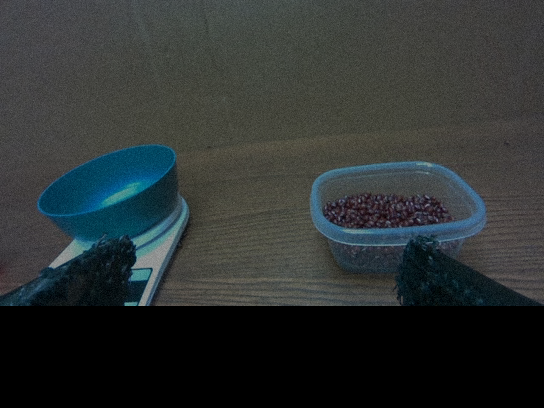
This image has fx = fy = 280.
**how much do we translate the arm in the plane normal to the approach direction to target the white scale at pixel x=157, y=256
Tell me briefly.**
Just 0.135 m left and 0.179 m down.

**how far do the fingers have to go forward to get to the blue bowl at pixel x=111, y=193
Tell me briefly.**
About 0.284 m along the axis.

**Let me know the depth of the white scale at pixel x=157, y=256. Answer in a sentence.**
I'd estimate 0.328 m.

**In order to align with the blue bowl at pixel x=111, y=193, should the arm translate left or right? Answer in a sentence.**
I'd say left.

